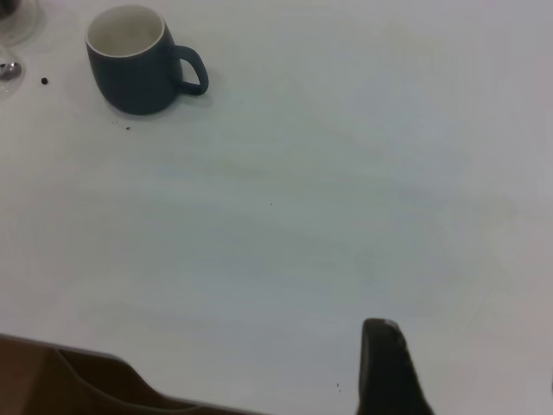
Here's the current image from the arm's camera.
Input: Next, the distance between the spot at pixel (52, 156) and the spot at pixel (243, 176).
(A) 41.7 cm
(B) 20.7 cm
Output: B
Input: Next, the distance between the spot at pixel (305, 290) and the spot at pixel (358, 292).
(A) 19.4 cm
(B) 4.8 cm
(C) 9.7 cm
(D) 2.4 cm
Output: B
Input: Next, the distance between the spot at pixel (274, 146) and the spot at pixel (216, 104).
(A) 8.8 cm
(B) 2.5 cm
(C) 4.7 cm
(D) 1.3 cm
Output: A
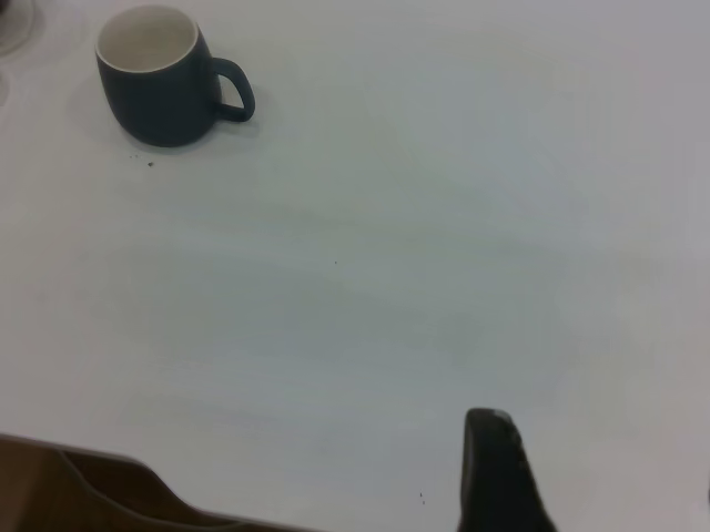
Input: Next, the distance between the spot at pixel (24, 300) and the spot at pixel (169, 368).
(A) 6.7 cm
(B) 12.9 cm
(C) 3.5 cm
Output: B
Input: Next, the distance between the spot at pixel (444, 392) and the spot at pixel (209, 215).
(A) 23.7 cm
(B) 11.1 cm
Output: A
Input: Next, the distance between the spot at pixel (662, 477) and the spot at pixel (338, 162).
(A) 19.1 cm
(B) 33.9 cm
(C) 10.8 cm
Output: B
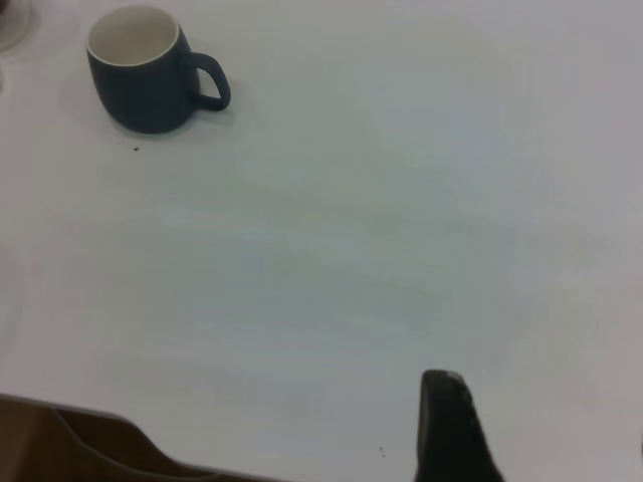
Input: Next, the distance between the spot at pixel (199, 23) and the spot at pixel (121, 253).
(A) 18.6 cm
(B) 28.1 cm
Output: B
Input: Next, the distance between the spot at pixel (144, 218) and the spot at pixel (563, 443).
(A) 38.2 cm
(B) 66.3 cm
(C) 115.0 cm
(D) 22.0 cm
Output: A
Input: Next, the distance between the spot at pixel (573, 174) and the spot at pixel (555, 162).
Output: 1.9 cm
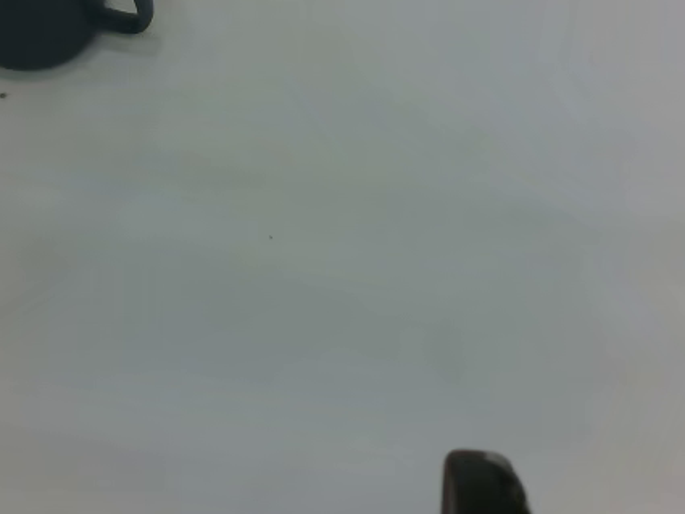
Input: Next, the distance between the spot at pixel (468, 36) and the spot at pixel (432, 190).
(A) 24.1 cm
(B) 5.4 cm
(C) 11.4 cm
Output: C
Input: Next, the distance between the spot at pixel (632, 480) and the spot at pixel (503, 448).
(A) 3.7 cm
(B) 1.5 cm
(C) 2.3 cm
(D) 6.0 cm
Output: D
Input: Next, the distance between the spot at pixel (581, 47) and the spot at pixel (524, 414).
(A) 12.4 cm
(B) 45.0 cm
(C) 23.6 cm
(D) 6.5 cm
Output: C
